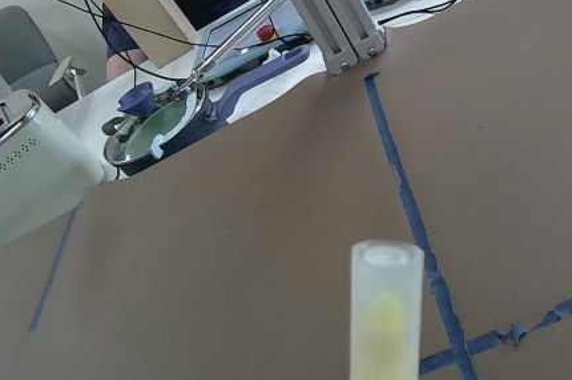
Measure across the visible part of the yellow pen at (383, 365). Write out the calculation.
Actual span ≈ 1.5 cm
Opposite edges: (350, 365), (418, 366)
Span in the image = sqrt((418 - 350)^2 + (366 - 365)^2) = 68 px
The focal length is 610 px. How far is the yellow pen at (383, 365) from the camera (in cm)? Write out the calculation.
Depth = focal length * actual span / span in the image = 610 * 1.5 / 68 = 13.5 cm
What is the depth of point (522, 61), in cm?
52.9
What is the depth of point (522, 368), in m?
0.34
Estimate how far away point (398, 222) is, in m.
0.46
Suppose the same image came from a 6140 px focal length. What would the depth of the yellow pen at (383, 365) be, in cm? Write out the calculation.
Depth = focal length * actual span / span in the image = 6140 * 1.5 / 68 = 135.4 cm
